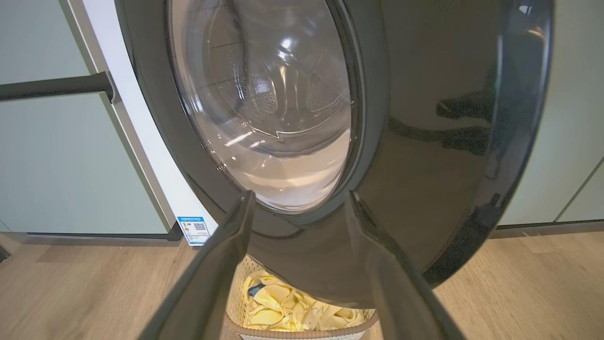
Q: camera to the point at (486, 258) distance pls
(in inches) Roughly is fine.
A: 24 inches
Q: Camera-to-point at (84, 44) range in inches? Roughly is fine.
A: 14 inches
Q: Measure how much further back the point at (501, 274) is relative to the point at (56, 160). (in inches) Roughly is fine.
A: 4 inches
